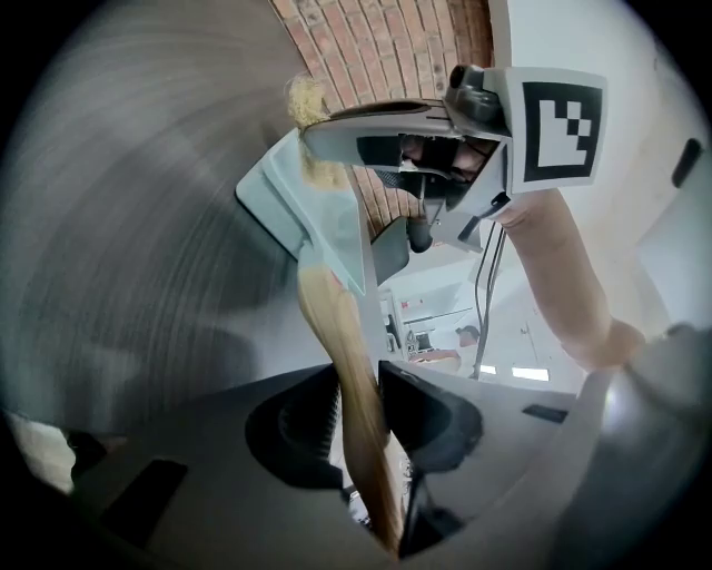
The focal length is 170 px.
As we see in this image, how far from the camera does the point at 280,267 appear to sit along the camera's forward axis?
0.118 metres

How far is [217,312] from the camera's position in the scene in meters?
0.063

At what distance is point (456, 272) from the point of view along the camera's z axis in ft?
4.211

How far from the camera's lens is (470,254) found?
3.837ft

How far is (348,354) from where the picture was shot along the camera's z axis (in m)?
0.090

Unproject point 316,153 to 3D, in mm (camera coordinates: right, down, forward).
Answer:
(-32, -98, 107)

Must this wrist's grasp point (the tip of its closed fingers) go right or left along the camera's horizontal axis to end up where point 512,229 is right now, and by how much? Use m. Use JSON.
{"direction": "right", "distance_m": 0.136}

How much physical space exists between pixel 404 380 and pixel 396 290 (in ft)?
4.552

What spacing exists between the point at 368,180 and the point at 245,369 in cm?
87.3

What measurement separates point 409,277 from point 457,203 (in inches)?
48.79

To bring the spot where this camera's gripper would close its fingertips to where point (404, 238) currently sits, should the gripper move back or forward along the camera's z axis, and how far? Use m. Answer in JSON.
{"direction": "forward", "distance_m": 0.890}

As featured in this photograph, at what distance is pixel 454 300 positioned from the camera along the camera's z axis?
68.41 inches

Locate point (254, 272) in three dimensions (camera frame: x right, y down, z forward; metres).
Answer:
(-0.063, -0.006, 0.091)

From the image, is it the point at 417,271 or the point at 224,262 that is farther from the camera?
the point at 417,271

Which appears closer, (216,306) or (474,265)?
(216,306)

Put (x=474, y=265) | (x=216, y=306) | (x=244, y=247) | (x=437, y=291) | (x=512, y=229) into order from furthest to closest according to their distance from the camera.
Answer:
(x=437, y=291)
(x=474, y=265)
(x=512, y=229)
(x=244, y=247)
(x=216, y=306)

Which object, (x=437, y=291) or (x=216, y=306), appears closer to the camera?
(x=216, y=306)

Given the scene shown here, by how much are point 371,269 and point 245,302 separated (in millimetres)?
462

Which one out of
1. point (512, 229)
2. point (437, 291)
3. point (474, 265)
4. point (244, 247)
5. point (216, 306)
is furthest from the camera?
point (437, 291)

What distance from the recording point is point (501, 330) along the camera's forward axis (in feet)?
9.453

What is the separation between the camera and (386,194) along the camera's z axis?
32.63 inches

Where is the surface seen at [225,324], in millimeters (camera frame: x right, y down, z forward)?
(-63, 20, 65)

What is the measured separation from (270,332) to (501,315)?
413.5cm

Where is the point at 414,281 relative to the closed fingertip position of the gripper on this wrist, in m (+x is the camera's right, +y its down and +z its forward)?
(0.445, -0.063, 1.228)

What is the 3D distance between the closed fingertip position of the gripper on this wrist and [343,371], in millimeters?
29

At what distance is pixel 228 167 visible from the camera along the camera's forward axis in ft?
0.249

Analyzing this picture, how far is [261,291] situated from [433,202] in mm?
143
